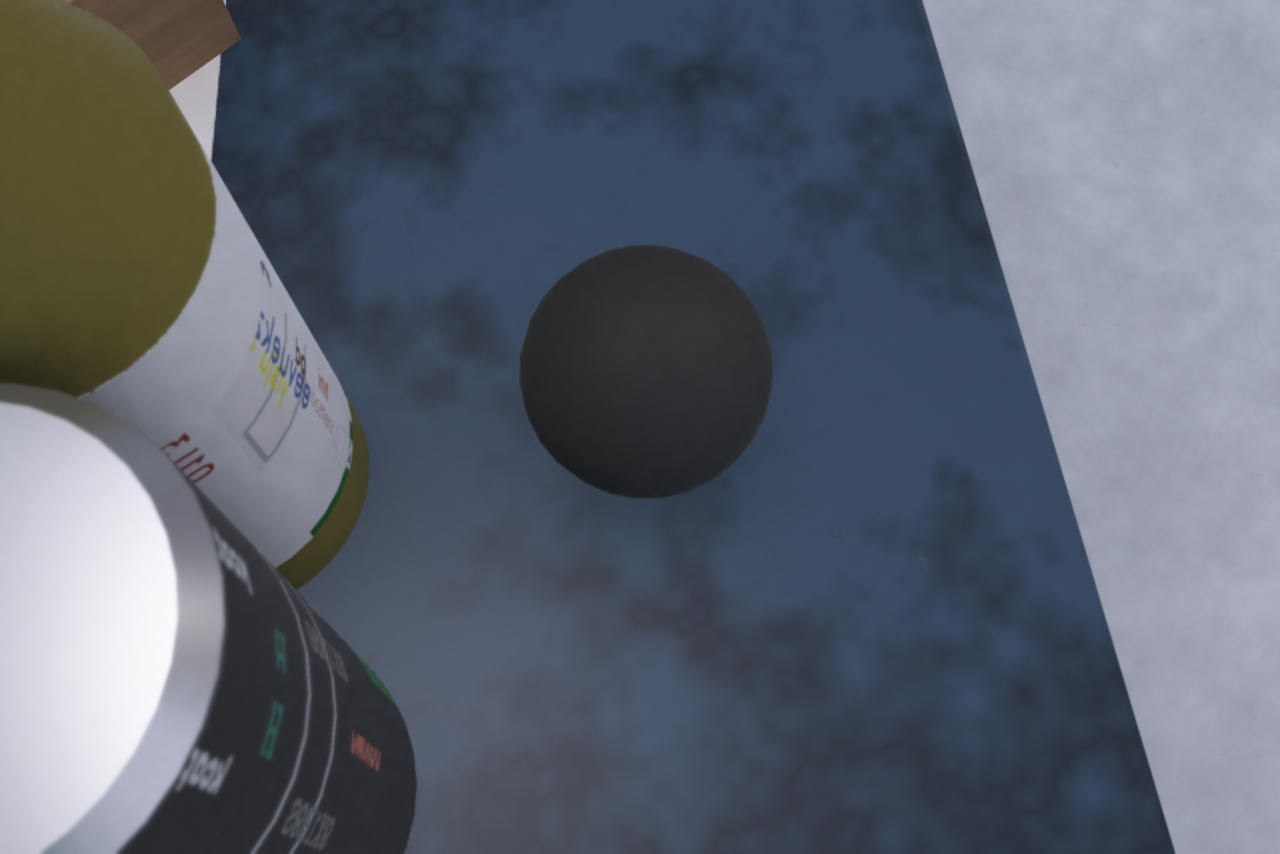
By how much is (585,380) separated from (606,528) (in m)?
0.045

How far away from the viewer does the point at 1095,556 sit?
997 millimetres

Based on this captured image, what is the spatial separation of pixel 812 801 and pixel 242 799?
123mm

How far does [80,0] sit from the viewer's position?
30.0 cm

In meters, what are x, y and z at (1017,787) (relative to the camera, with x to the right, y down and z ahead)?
(0.070, 0.066, 0.267)

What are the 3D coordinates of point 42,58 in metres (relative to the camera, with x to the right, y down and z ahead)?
(-0.072, -0.044, 0.173)

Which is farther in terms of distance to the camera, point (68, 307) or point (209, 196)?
point (209, 196)

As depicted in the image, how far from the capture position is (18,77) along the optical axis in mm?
169

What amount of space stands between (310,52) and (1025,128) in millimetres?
892

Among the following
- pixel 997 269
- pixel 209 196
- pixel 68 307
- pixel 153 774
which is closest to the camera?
pixel 153 774

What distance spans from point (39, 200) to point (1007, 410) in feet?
0.632

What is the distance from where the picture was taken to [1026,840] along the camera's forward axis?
263 mm

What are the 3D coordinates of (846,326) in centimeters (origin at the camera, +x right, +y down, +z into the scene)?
(4.3, -2.1, 30.5)

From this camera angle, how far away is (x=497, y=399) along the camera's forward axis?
0.302 meters

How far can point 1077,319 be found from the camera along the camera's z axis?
1.067m

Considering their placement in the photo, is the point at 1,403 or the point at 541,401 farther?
the point at 541,401

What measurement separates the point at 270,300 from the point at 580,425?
5.9cm

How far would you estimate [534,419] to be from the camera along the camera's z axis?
0.268m

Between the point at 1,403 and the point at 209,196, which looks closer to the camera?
the point at 1,403

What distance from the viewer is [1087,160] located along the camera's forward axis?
1119 mm

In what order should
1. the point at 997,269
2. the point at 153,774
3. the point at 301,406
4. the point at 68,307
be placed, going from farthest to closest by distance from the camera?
1. the point at 997,269
2. the point at 301,406
3. the point at 68,307
4. the point at 153,774

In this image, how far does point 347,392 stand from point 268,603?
124 millimetres

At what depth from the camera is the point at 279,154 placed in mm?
328
